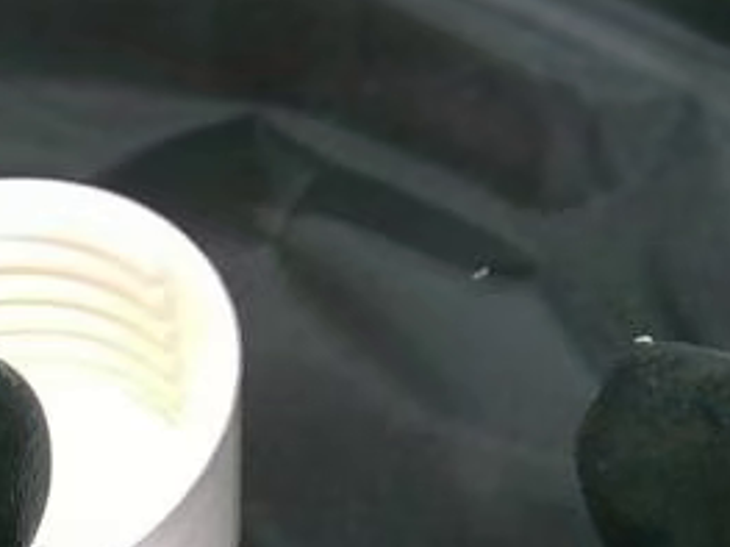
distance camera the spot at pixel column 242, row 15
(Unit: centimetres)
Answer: 22.0 cm
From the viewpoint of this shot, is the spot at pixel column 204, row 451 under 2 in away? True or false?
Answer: false
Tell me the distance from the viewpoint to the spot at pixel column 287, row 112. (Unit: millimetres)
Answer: 216 mm
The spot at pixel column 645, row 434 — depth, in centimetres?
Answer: 9.5 cm
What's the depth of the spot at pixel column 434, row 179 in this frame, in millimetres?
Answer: 202 mm
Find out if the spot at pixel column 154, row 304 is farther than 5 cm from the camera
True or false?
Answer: true
